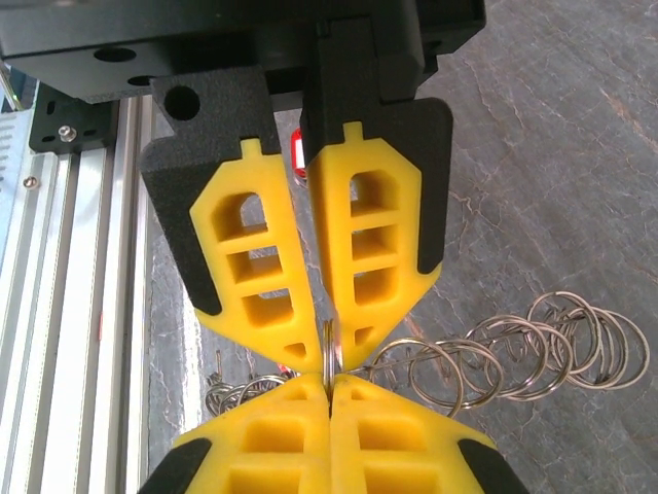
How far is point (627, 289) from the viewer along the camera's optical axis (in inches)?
10.72

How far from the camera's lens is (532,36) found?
1.220ft

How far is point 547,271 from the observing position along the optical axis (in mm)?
280

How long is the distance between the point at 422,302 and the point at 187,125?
0.744ft

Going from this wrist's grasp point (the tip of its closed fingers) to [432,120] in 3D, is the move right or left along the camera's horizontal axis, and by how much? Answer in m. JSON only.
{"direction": "right", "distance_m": 0.020}

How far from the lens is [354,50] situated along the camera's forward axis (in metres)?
0.075

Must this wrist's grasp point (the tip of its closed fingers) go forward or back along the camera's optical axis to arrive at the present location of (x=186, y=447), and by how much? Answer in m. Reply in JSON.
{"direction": "back", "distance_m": 0.032}

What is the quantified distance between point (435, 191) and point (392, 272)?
0.022 m

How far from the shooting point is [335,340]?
0.104m

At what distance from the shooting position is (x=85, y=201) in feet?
1.051

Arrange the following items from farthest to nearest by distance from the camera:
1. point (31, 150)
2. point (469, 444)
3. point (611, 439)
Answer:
point (31, 150), point (611, 439), point (469, 444)

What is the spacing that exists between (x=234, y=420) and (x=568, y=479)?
0.245m

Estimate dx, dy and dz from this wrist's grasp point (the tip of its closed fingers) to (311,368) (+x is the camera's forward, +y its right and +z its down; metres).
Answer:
(0.009, -0.006, -0.003)

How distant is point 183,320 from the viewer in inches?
10.89

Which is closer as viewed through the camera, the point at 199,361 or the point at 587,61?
the point at 199,361

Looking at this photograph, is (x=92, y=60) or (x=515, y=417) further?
(x=515, y=417)

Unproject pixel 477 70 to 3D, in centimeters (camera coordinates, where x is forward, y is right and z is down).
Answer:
(35.8, 12.9, -15.5)

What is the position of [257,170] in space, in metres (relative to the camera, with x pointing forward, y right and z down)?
(0.079, -0.015, -0.014)

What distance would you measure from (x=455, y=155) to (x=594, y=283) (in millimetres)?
136

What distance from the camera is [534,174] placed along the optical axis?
0.312 metres

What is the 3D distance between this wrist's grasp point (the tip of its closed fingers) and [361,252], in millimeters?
34

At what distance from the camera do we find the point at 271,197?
0.082 metres

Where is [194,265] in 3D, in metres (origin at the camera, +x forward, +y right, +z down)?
(0.085, -0.029, 0.005)

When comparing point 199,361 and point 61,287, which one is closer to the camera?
point 199,361

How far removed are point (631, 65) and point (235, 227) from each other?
1.369 feet

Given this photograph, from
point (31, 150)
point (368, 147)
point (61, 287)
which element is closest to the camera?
point (368, 147)

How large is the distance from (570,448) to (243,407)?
24.3 cm
